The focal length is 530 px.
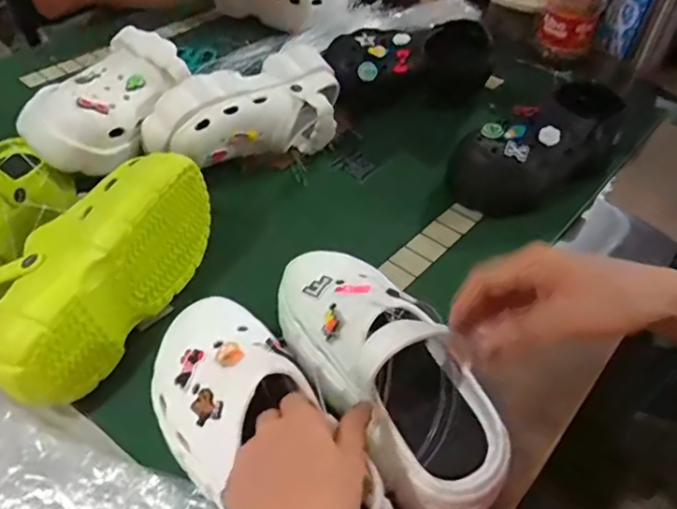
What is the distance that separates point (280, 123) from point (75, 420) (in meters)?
0.40

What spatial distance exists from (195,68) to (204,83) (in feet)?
1.04

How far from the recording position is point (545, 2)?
998mm

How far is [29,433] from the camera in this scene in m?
0.44

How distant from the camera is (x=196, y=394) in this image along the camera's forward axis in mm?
379

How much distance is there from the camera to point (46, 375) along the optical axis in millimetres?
416

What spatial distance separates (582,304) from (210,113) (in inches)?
18.32

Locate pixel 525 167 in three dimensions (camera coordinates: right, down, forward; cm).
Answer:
(22.9, -10.6, 65.2)

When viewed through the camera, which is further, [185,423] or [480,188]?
[480,188]

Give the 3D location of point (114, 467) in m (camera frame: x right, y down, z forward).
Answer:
(-0.178, 0.169, 0.424)

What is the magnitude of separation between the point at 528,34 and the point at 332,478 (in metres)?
1.02

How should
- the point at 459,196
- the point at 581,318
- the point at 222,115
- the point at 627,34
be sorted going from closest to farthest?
the point at 581,318
the point at 222,115
the point at 459,196
the point at 627,34

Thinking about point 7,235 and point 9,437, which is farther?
point 7,235

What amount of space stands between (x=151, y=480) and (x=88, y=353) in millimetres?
118

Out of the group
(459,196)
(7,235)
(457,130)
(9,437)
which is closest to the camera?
(9,437)

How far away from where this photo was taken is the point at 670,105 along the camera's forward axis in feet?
3.03

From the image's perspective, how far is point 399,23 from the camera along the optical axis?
1097mm

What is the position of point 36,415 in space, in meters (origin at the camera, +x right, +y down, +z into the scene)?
(-0.253, 0.135, 0.447)

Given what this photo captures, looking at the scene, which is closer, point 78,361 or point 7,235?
point 78,361

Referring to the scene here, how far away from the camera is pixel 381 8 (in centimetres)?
106.0

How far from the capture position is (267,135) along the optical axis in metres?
0.67

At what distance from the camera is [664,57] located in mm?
1021

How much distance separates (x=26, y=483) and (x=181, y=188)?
0.908 ft
